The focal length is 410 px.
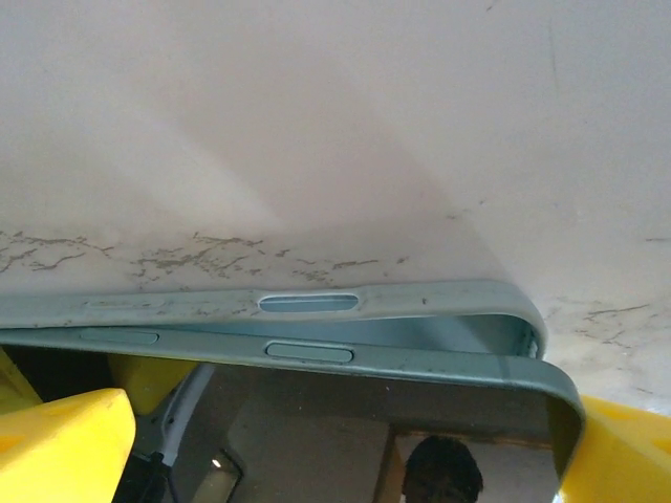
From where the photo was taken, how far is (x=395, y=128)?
0.077 metres

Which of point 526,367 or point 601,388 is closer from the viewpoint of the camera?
point 526,367

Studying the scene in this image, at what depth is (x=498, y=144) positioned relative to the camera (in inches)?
3.04

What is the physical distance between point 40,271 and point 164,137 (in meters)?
0.049

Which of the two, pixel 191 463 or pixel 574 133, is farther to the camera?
pixel 191 463

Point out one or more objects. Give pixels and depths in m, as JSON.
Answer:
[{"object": "pale grey-green phone case", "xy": [439, 299], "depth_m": 0.092}]

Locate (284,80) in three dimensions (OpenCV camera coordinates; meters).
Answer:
(-0.009, -0.031, 0.073)

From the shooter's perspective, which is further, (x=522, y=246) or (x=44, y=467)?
(x=522, y=246)

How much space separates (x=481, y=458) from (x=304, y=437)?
0.038 metres

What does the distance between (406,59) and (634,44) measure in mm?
38

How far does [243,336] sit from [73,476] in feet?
0.128

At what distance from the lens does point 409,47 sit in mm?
69

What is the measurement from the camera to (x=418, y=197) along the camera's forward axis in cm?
8.3

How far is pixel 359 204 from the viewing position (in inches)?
3.34

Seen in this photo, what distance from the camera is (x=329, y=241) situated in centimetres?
9.0

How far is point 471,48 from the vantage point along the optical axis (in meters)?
0.069

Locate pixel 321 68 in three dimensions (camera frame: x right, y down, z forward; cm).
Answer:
(-0.2, -3.2, 7.2)

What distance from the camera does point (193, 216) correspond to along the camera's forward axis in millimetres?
88
